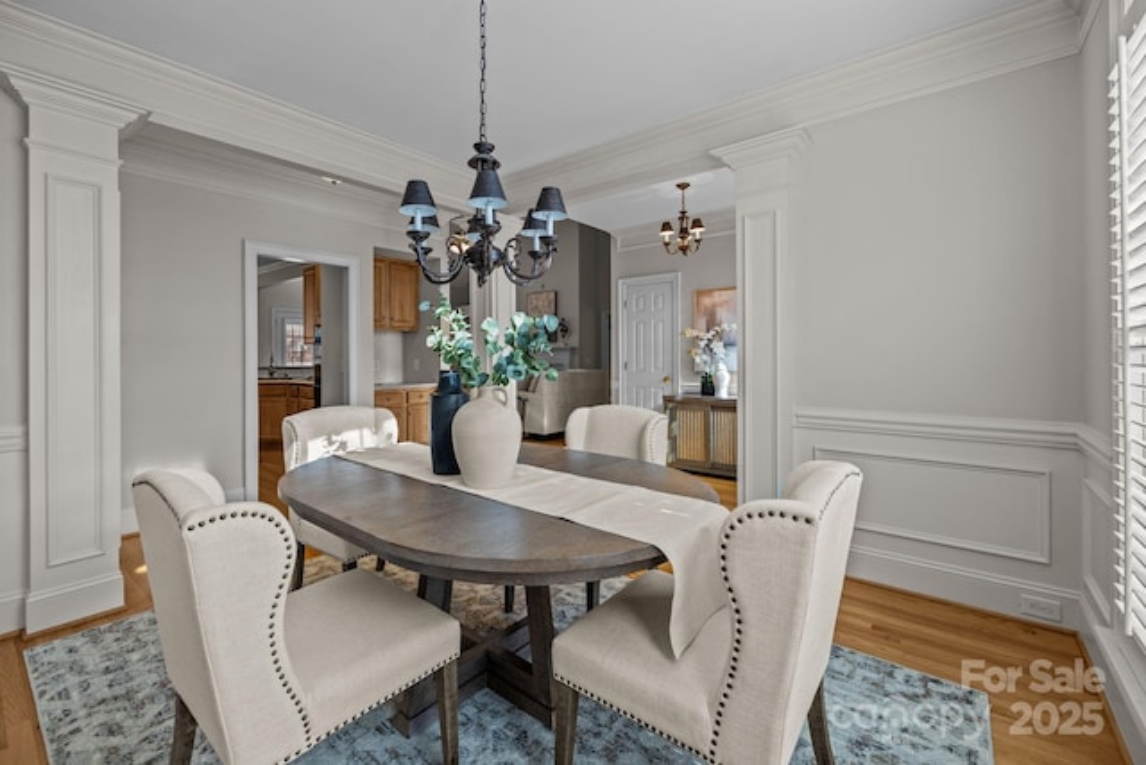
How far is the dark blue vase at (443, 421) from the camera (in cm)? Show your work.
Edges: (453, 371), (439, 475)
True span ≈ 38.7 cm
Span in pixels = sqrt((453 - 439)^2 + (475 - 371)^2) = 105 px
Focal length ≈ 530 px
Distance from the camera = focal length * true span / span in pixels = 530 * 38.7 / 105 = 195.3 cm
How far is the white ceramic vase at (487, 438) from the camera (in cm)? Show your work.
Edges: (488, 386), (488, 489)
True span ≈ 34.0 cm
Span in pixels = 489 - 386 = 103 px
Distance from the camera = focal length * true span / span in pixels = 530 * 34.0 / 103 = 175.0 cm
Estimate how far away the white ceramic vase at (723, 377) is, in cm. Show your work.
Edges: (722, 361), (722, 398)
True span ≈ 38.2 cm
Span in pixels = 398 - 361 = 37 px
Distance from the camera = focal length * true span / span in pixels = 530 * 38.2 / 37 = 547.2 cm
